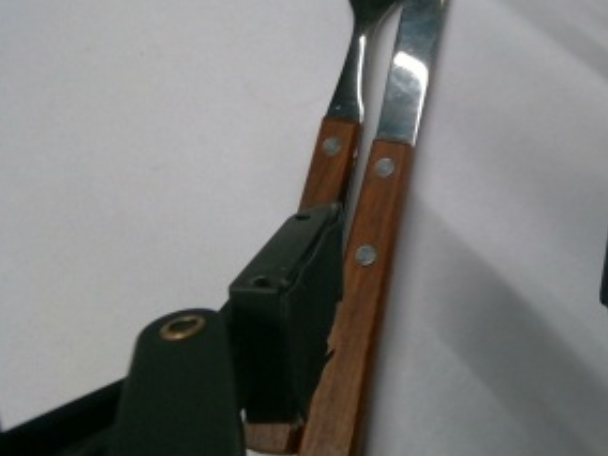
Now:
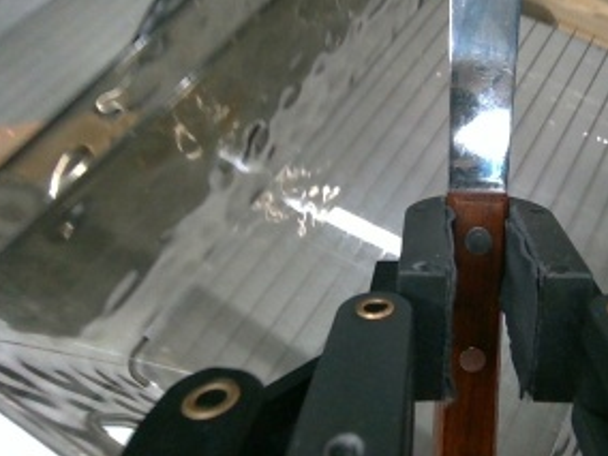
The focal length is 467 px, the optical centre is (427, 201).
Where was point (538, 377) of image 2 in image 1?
on the gripper
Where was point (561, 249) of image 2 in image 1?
on the gripper
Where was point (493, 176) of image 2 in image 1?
moved
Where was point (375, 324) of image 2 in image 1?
on the gripper
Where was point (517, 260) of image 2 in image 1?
on the gripper
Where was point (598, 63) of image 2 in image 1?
out of view
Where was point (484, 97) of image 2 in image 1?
moved
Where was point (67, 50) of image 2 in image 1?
out of view
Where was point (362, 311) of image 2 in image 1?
on the gripper
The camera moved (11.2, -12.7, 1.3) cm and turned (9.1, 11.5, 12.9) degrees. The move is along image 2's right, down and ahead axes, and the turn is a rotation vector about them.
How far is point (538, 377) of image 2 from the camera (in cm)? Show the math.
Match in image 1: it moves with the camera, so can't triangulate
Estimated depth ≈ 7.1 cm
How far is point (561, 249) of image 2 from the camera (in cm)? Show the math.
Match in image 1: it moves with the camera, so can't triangulate
Estimated depth ≈ 7.6 cm
